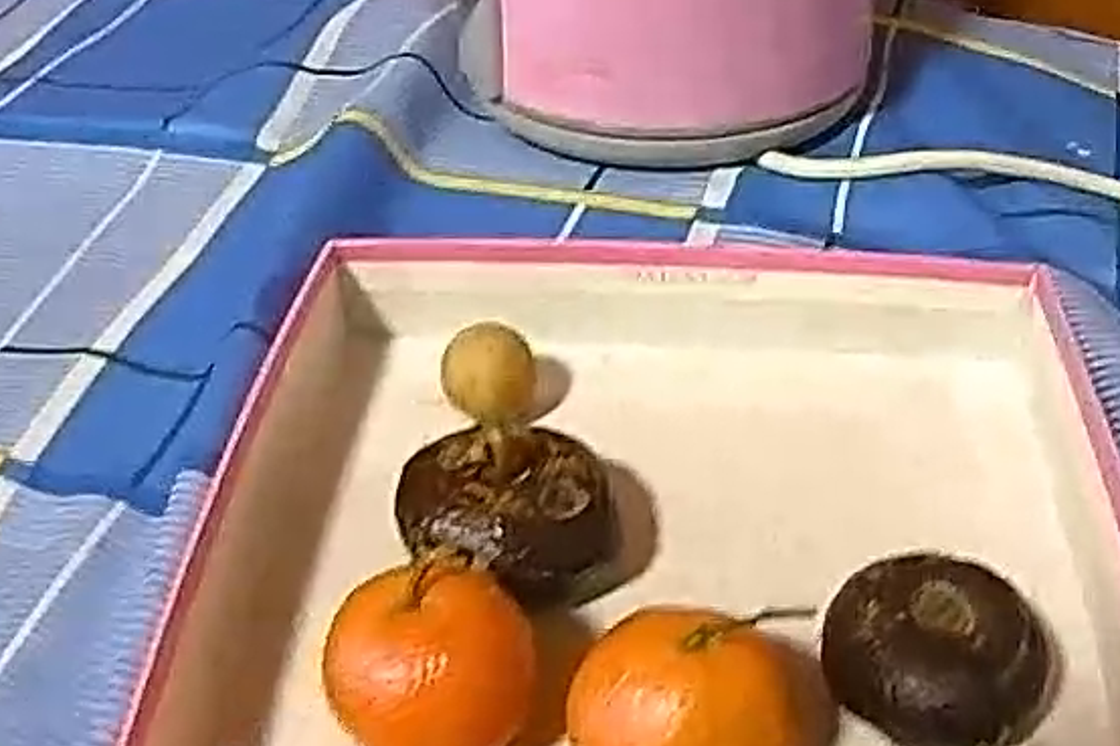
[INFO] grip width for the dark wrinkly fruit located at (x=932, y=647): 0.044 metres
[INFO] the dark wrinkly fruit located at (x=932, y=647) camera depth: 0.225 metres
